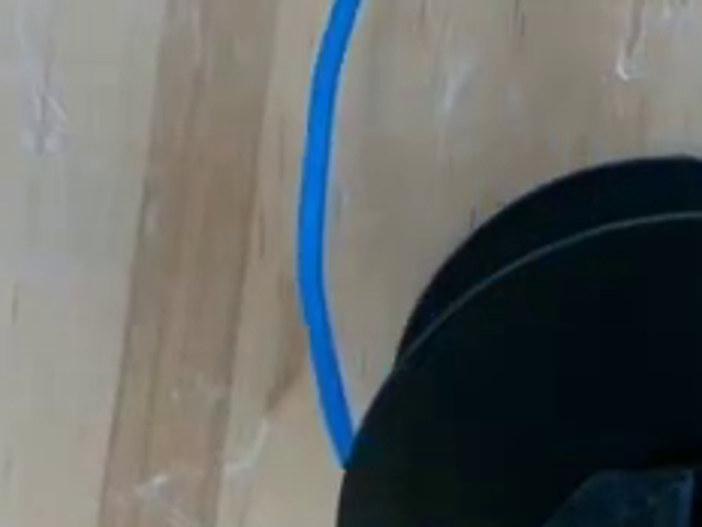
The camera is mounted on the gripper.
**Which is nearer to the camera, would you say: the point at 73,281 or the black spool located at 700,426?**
That's the black spool located at 700,426.

